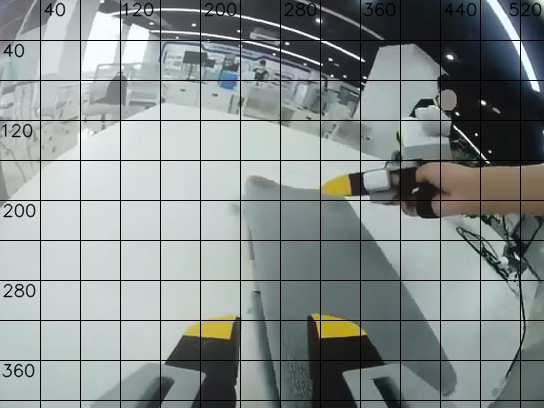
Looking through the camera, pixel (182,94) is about 89.5 in away.
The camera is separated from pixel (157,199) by 10.5 in.
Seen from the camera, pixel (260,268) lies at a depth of 8.0 in.
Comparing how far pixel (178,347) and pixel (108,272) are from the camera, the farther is pixel (108,272).
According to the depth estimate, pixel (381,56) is 127.3 in from the camera.
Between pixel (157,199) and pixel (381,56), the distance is 186.9 in.
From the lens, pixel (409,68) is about 98.7 in away.
